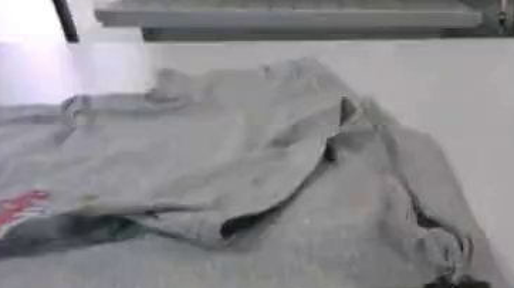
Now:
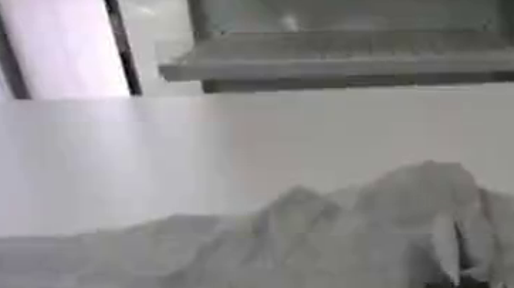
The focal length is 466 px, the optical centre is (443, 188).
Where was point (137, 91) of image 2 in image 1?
[73, 37]
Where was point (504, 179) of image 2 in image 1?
[425, 122]
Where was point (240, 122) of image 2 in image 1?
[191, 71]
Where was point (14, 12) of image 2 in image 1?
out of view
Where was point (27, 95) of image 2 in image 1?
out of view
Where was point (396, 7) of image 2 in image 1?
out of view
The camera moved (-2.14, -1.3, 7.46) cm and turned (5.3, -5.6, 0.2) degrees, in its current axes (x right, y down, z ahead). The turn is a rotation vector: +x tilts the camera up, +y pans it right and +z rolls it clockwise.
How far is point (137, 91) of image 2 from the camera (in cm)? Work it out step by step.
Same point in image 1: (73, 37)
Lens distortion: too large to triangulate
Estimated depth: about 94.1 cm
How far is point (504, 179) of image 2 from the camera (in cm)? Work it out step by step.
Same point in image 1: (425, 122)
Lens distortion: small
Corrected for the turn = (425, 122) rotated by (-5.3, 5.6, -0.2) degrees = (470, 165)
Disparity in x = 470 - 504 = -34 px
Pixels from centre = 470 - 443 = 27 px
Depth = (focal length * move right - pixels from centre * move ahead) / disparity = (466 * (-2.14) - 27 * 7.46) / (-34) = (-997.24 - 201.42) / (-34) = -1198.66 / (-34) = 35.3 cm
